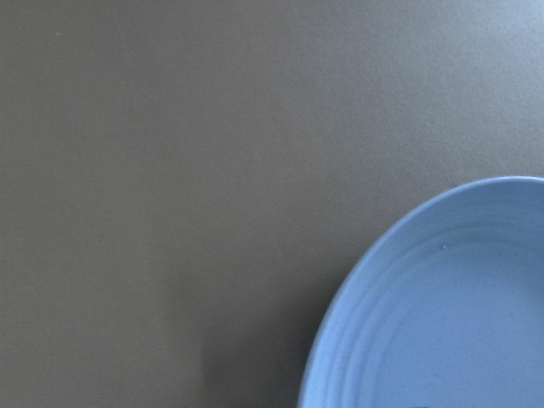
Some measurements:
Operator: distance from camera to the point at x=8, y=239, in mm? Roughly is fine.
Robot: 157 mm
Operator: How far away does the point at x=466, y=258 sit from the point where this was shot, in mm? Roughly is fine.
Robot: 198 mm
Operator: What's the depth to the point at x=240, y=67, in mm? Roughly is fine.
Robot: 187 mm
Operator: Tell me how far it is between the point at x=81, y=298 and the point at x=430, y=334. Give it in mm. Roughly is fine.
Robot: 160 mm
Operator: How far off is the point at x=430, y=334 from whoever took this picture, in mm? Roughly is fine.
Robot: 192 mm
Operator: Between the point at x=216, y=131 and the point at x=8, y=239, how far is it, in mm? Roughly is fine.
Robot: 96 mm
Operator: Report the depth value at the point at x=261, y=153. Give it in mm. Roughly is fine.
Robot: 185 mm
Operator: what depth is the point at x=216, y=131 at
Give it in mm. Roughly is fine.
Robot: 181 mm
